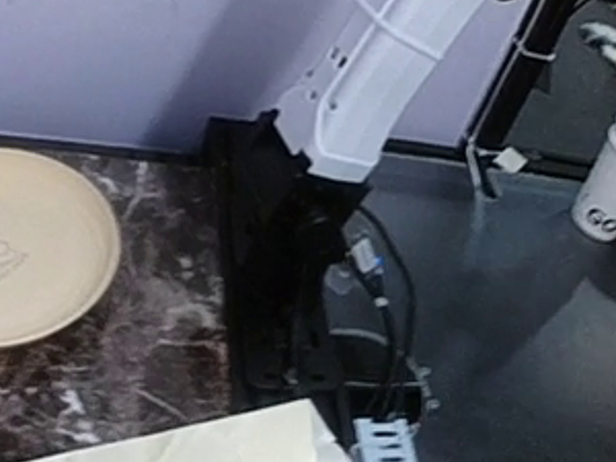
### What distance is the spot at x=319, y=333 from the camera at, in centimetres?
Depth: 52.9 centimetres.

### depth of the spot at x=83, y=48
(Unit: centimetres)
Roughly 61.7 centimetres from the viewpoint.

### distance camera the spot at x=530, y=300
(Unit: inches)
About 25.1 inches from the camera.

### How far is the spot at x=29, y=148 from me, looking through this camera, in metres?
0.629 metres from the camera.

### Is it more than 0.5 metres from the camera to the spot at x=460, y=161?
Yes

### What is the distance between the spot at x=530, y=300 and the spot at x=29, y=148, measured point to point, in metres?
Around 0.493 metres.

